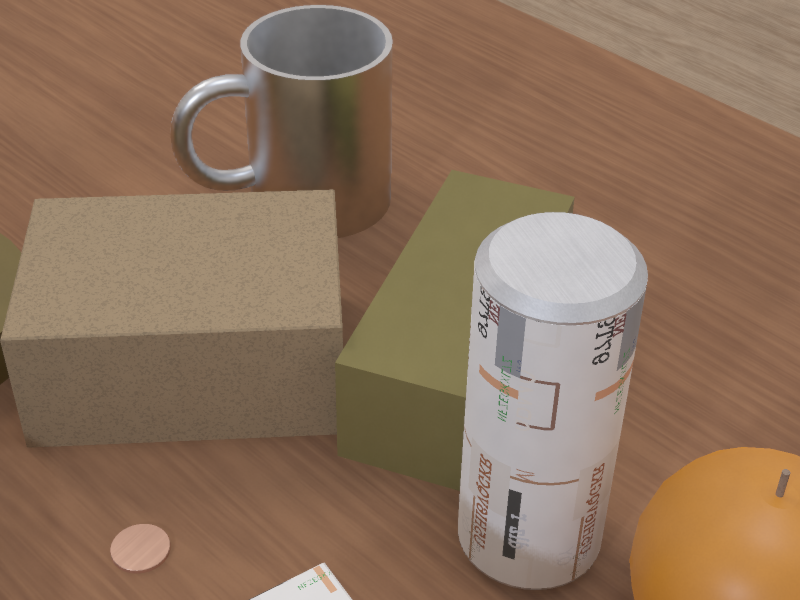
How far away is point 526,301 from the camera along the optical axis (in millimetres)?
383

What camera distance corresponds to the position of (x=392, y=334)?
495mm

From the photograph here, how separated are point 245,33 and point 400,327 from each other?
0.589 feet

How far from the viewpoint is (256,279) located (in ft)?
1.66

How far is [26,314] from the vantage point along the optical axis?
19.22 inches

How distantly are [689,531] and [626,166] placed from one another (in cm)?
30.5

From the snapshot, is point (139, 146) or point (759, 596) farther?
point (139, 146)

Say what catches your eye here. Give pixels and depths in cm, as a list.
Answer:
- mug (306, 111): 57.6 cm
- coin (140, 548): 47.6 cm

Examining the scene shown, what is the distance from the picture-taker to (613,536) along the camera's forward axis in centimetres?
48.6

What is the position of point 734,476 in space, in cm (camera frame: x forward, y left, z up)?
(41.1, -10.6, -5.6)

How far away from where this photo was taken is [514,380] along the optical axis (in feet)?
1.31

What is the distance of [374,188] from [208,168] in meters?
0.08

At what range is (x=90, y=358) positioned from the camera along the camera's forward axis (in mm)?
487

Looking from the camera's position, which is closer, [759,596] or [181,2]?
[759,596]

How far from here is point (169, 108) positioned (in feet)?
2.33

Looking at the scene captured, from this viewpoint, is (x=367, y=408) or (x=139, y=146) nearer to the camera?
(x=367, y=408)

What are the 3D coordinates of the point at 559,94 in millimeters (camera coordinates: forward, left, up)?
(726, -89, 115)

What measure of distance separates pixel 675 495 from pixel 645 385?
0.440 ft
